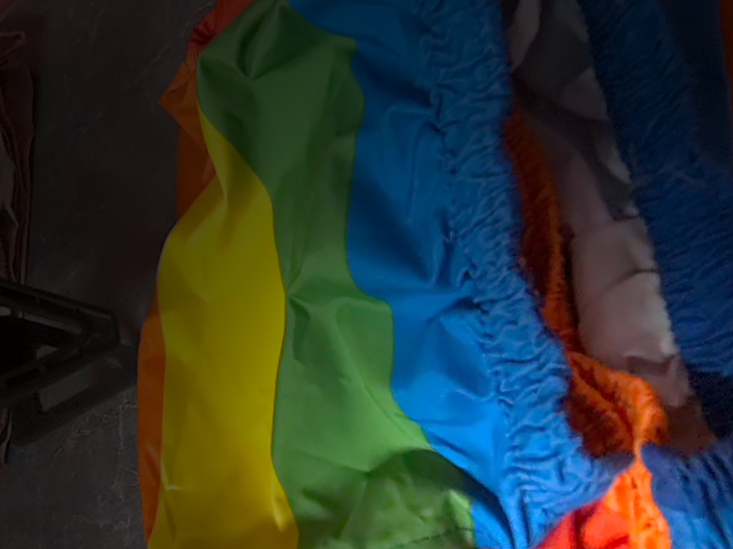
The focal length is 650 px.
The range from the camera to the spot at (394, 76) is 0.179 m.
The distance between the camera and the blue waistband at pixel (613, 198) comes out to 0.177 m.
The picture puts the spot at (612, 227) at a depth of 0.171 m.
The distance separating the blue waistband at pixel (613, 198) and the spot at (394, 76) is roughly 0.064 m.
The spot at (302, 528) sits 0.184 m from the camera.
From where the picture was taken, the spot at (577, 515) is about 0.168 m away.
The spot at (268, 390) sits 0.199 m from the camera.
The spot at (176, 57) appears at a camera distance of 0.385 m.
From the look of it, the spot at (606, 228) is 0.172 m from the camera.
